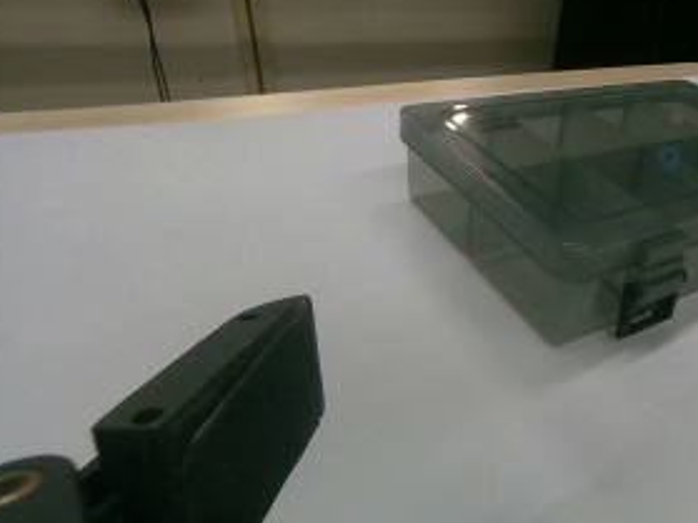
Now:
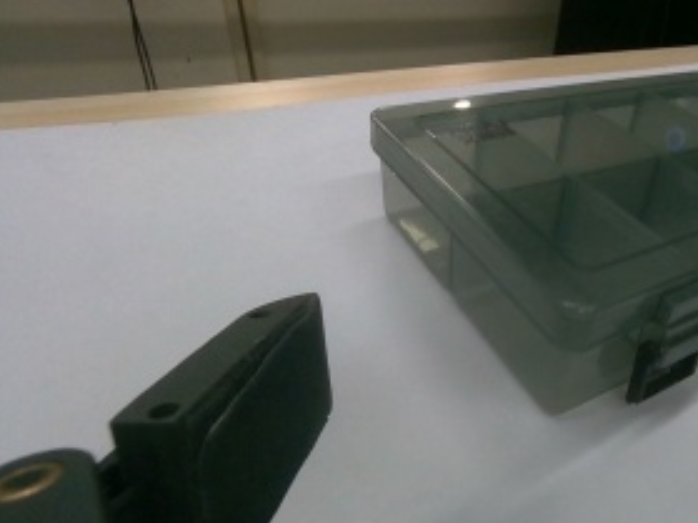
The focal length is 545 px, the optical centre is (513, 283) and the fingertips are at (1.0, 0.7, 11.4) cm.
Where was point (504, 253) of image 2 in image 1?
[516, 212]
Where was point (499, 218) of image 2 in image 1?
[511, 187]
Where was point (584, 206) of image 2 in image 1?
[580, 181]
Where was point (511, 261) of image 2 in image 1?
[522, 217]
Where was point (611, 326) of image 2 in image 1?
[602, 264]
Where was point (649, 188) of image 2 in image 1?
[635, 172]
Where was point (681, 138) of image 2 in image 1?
[664, 133]
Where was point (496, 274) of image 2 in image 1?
[509, 228]
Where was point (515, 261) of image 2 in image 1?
[525, 216]
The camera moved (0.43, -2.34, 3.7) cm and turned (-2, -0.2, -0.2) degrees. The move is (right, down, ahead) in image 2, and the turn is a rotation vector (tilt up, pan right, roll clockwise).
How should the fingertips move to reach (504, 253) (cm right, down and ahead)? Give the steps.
In image 1: (516, 212)
Lens distortion: small
With the camera's turn undone = (516, 212) rotated by (2, 0.2, 0.2) degrees = (518, 193)
Parallax in y = 193 - 253 = -60 px
Pixels from centre = 193 - 283 = -90 px
Depth = (focal length * move down - pixels from centre * move ahead) / parallax = (545 * (-2.34) - (-90) * 3.7) / (-60) = (-1275.3 - (-333)) / (-60) = -942.3 / (-60) = 15.7 cm
Right of the camera = (x - centre x) * depth / focal length = (504 - 513) * 15.7 / 545 = -0.3 cm
Down from the camera = (y - centre y) * depth / focal length = (253 - 283) * 15.7 / 545 = -0.9 cm
Offset = (right, down, depth) - fingertips = (-0.3, -0.9, 15.7) - (1.0, 0.7, 11.4) = (-1.3, -1.6, 4.3) cm
Would closing now pinch that exact spot? no
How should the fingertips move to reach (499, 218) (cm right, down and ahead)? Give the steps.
In image 1: (511, 187)
Lens distortion: small
With the camera's turn undone = (511, 187) rotated by (2, 0.2, 0.2) degrees = (513, 167)
Parallax in y = 167 - 218 = -51 px
Pixels from centre = 167 - 283 = -116 px
Depth = (focal length * move down - pixels from centre * move ahead) / parallax = (545 * (-2.34) - (-116) * 3.7) / (-51) = (-1275.3 - (-429.2)) / (-51) = -846.1 / (-51) = 16.6 cm
Right of the camera = (x - centre x) * depth / focal length = (499 - 513) * 16.6 / 545 = -0.4 cm
Down from the camera = (y - centre y) * depth / focal length = (218 - 283) * 16.6 / 545 = -2.0 cm
Offset = (right, down, depth) - fingertips = (-0.4, -2.0, 16.6) - (1.0, 0.7, 11.4) = (-1.4, -2.7, 5.2) cm
Would closing now pinch that exact spot? no
